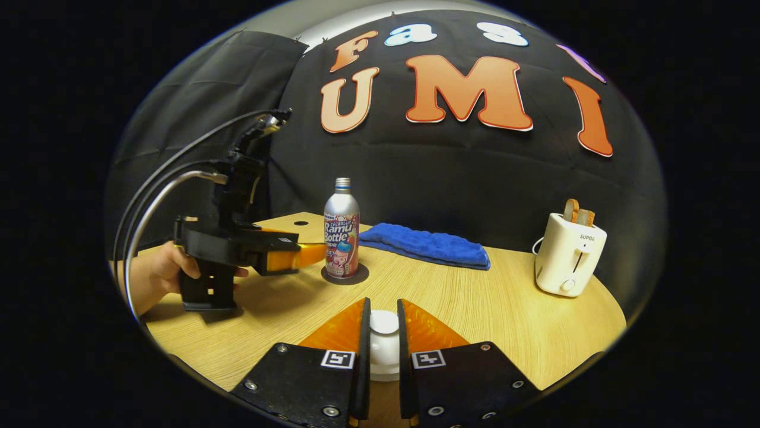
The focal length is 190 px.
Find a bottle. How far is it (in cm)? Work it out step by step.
Location: (341, 207)
Edge pixels: (325, 227), (358, 227)
Size in the image = 358 - 325 = 33 px
Physical size ~ 5.5 cm
Depth = focal length * physical size / size in the image = 190 * 5.5 / 33 = 31.7 cm
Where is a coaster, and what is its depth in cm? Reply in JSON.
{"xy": [363, 272], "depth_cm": 36.4}
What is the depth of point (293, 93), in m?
0.72
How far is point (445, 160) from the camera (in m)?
0.48
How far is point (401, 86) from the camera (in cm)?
47.2
